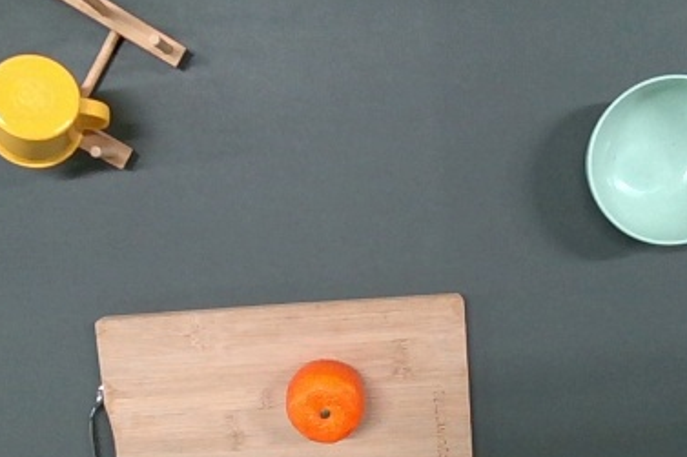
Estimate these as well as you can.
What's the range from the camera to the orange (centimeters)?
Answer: Maybe 57.9cm.
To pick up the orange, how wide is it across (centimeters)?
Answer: Roughly 6.3cm.
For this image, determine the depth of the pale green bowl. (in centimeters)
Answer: Approximately 60.0cm.
